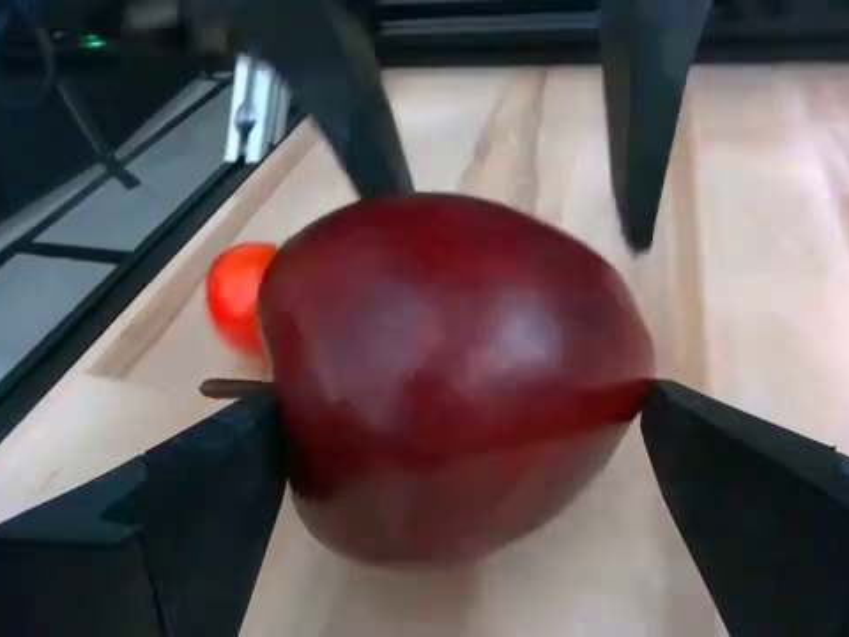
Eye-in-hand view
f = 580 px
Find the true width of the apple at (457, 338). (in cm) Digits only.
6.6
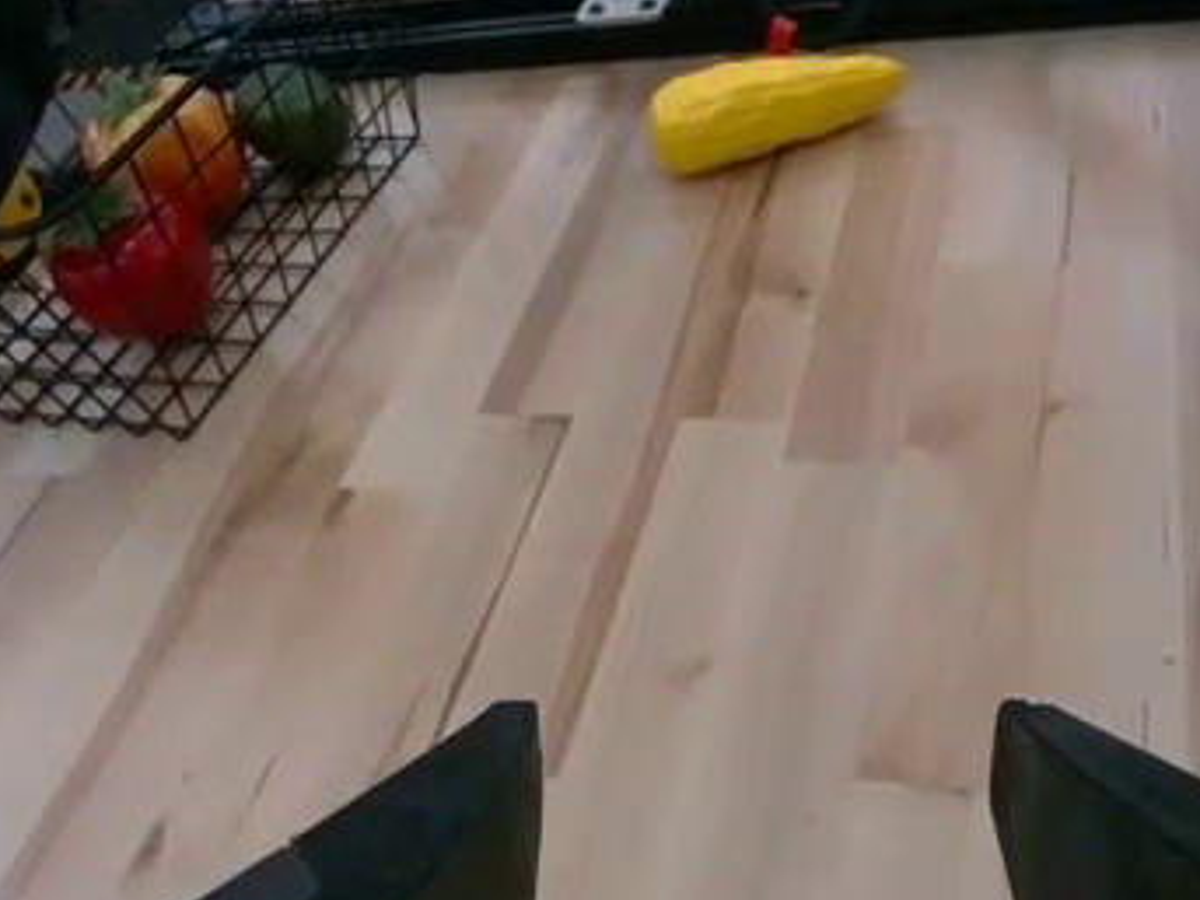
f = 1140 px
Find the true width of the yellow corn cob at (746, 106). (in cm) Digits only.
3.9
